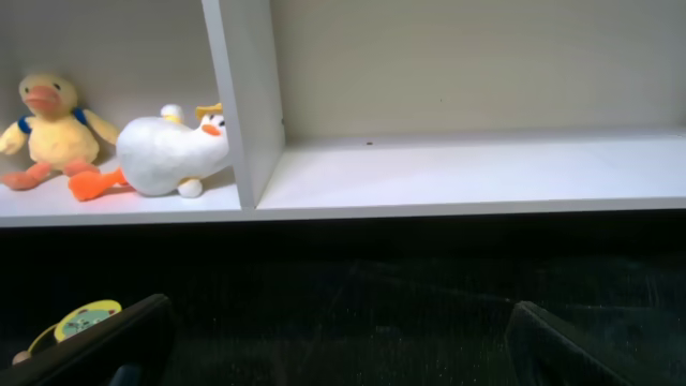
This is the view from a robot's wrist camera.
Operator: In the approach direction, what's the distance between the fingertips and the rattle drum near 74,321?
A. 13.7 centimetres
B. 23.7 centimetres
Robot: A. 13.7 centimetres
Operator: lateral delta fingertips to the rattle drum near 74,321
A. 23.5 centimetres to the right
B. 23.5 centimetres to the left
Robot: B. 23.5 centimetres to the left
